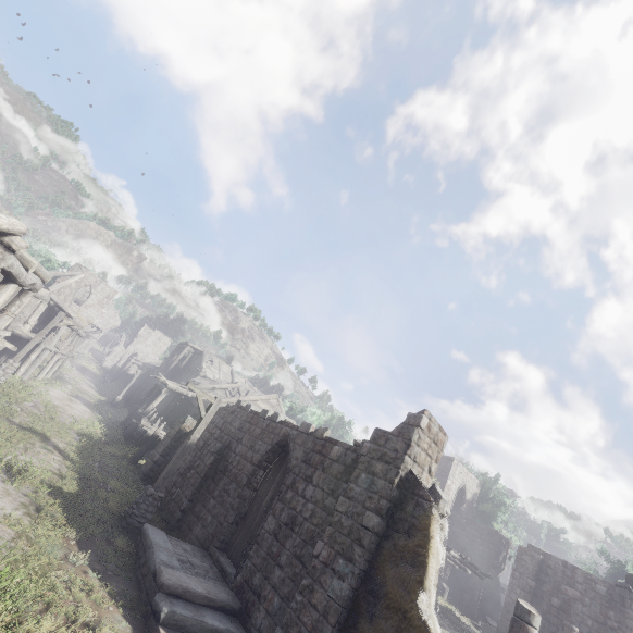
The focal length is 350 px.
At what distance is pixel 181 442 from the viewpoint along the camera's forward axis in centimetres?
1843

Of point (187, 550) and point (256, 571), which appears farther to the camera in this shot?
point (187, 550)

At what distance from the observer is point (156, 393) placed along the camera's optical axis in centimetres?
2936

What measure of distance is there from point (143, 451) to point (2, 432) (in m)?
8.96

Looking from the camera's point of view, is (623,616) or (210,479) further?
(623,616)

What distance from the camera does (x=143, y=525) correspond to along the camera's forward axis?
11670 mm

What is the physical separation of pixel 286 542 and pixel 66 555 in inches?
202

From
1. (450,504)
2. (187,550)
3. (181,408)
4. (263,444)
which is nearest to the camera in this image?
(187,550)

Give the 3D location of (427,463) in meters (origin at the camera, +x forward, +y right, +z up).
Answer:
(8.72, 2.80, -3.69)

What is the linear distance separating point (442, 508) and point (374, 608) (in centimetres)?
231

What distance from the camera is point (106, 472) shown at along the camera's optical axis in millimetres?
15657

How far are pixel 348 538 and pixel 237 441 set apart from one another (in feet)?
25.4

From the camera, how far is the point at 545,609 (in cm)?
1950

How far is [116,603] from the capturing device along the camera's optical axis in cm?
788

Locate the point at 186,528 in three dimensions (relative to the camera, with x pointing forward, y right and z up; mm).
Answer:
(13130, -4770, -7797)

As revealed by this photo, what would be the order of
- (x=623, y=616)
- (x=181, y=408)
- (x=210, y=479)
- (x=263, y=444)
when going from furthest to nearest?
(x=181, y=408)
(x=623, y=616)
(x=210, y=479)
(x=263, y=444)

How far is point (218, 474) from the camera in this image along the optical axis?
1396 centimetres

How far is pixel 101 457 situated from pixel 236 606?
12.0m

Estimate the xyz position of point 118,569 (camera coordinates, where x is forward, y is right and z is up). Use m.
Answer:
(9.10, -5.02, -6.41)

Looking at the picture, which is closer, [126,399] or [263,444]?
[263,444]

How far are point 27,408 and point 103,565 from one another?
40.1ft

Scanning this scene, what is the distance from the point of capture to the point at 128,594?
840 centimetres

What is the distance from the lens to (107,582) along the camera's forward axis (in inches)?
328
